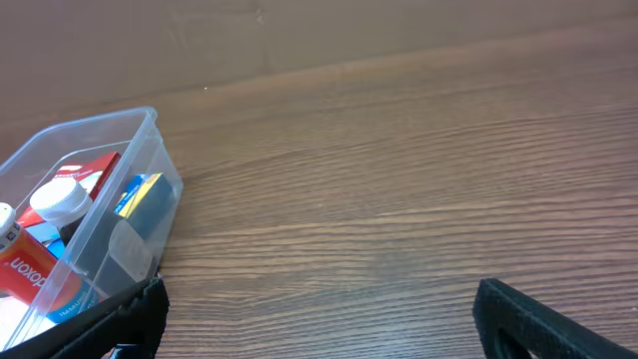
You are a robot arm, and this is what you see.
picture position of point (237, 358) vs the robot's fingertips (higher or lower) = Lower.
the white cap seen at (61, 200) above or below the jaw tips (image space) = Above.
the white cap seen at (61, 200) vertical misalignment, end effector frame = Down: 3.3 centimeters.
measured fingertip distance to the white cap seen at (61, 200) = 21.3 centimeters.
